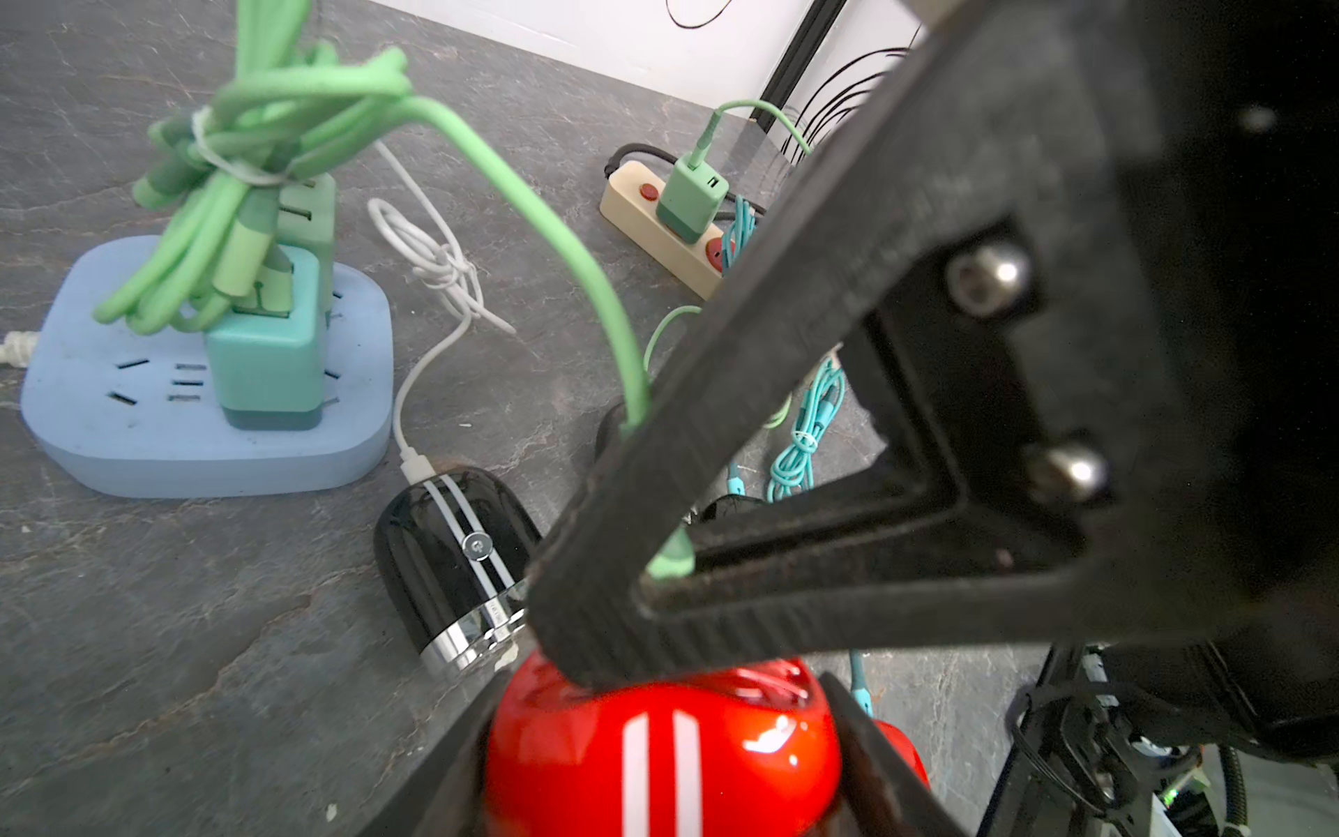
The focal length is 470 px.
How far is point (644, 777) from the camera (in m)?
0.058
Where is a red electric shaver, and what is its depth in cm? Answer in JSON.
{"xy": [656, 747], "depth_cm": 5.9}
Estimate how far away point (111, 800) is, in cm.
12.6
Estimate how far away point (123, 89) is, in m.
0.244
